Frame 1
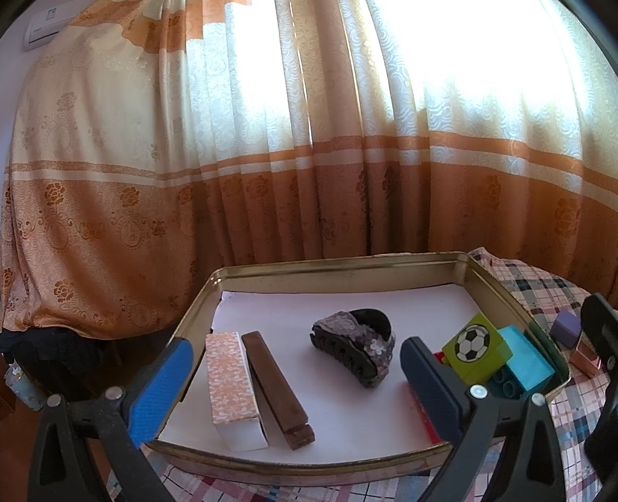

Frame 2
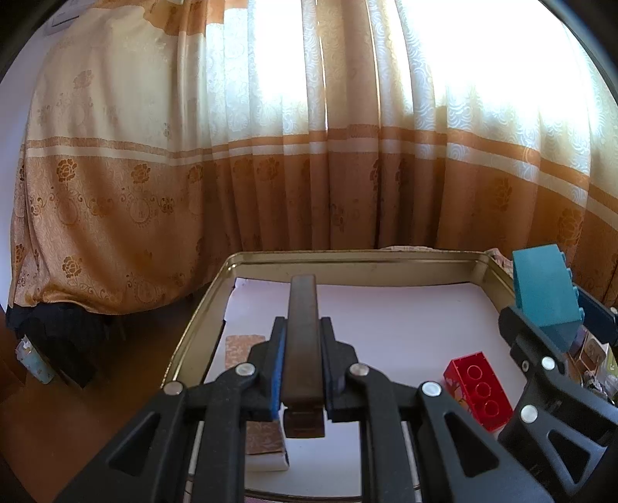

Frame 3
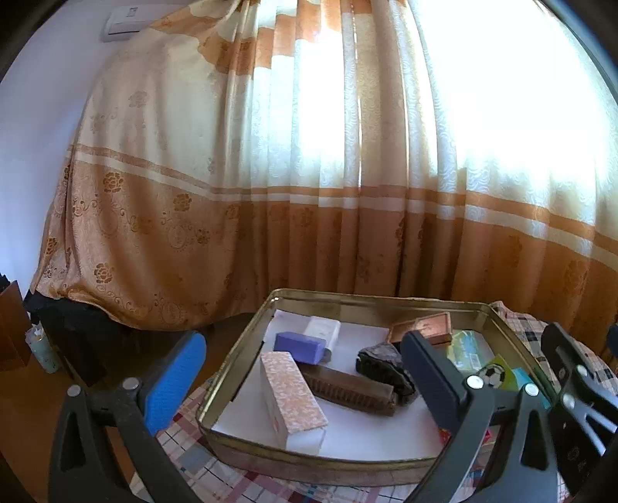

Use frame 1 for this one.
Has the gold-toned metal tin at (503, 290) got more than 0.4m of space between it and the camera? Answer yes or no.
no

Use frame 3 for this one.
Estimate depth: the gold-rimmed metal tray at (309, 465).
0.091m

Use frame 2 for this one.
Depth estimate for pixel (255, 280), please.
0.242m

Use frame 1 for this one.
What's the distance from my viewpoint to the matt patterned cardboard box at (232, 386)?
0.120m

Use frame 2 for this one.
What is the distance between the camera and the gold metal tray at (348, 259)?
0.228m

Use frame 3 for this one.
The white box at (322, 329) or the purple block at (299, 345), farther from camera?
the white box

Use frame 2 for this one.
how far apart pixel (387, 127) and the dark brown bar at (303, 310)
0.511m

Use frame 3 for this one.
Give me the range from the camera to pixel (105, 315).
0.654m

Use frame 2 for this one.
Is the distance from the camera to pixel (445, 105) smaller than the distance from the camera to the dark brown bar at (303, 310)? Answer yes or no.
no

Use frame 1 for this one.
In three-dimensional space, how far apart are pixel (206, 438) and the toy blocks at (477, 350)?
0.185m

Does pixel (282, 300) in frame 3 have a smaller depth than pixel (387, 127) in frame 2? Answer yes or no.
yes

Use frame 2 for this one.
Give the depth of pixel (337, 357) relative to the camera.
0.085m

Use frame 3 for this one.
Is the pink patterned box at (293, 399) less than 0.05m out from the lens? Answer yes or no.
no

